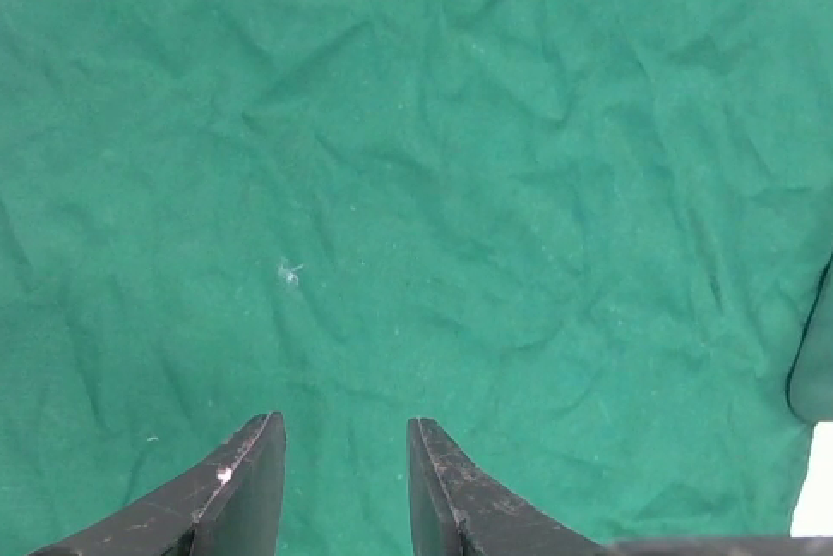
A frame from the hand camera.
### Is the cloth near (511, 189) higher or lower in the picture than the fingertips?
In the picture, the cloth near (511, 189) appears higher than the fingertips.

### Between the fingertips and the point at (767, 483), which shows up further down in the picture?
In the picture, the point at (767, 483) appears further down.

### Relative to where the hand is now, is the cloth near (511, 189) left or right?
The answer is right.

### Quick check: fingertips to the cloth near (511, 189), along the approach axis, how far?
222 millimeters more.

